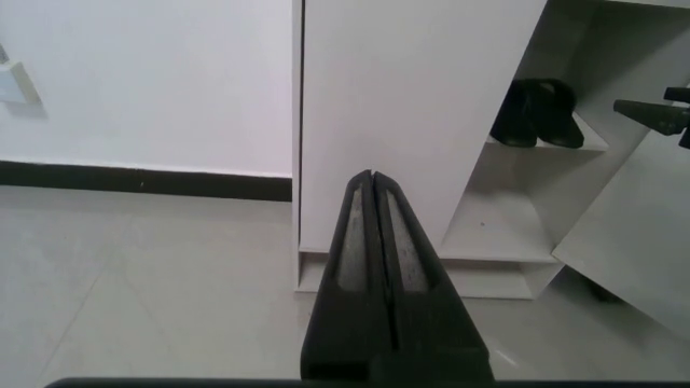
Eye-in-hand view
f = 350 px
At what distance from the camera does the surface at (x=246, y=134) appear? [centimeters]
79.2
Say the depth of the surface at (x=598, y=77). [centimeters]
60.4
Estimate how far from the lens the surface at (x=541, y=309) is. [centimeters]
78.0
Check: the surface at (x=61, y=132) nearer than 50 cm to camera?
No
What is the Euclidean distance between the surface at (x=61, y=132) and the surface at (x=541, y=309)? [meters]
1.159
